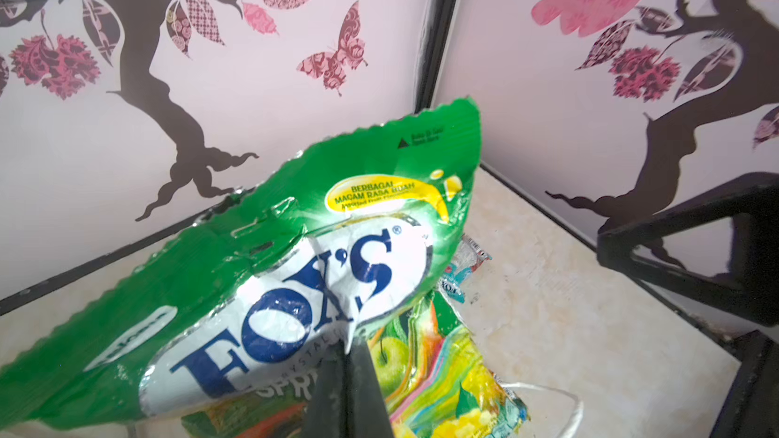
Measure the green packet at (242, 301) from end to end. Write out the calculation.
True span ~ 13.7 cm
Edge pixels: (51, 426), (480, 148)
Span in the image = sqrt((480 - 51)**2 + (426 - 148)**2) = 511 px
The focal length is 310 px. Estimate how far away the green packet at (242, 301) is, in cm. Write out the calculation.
Depth = focal length * true span / span in the image = 310 * 13.7 / 511 = 8.3 cm
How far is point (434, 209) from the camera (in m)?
0.094
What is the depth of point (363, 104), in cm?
79.8
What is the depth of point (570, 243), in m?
0.604
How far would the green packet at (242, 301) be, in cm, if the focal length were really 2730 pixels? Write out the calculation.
Depth = focal length * true span / span in the image = 2730 * 13.7 / 511 = 73.2 cm
